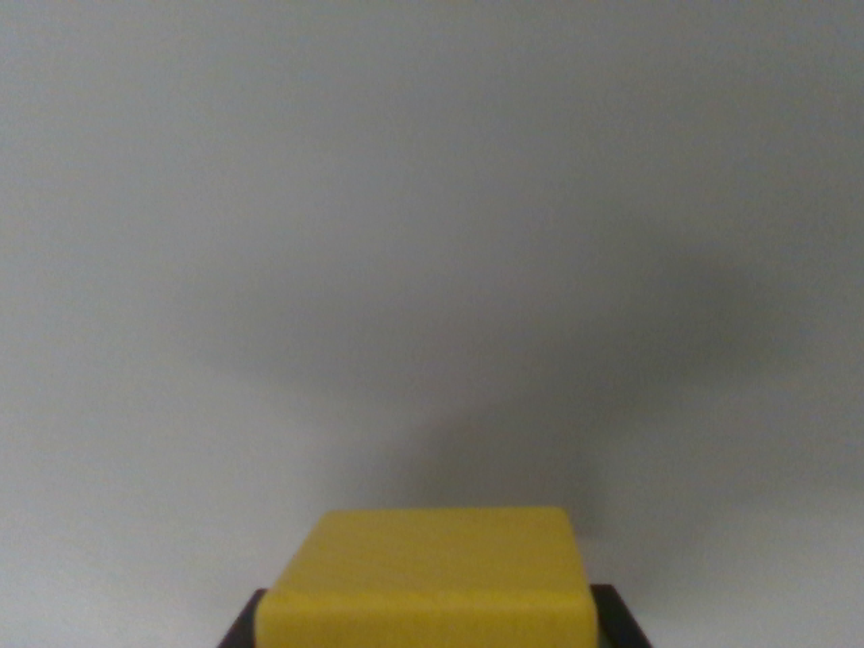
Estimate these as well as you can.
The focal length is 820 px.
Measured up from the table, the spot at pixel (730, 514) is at 0 mm.
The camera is 169 mm above the table.
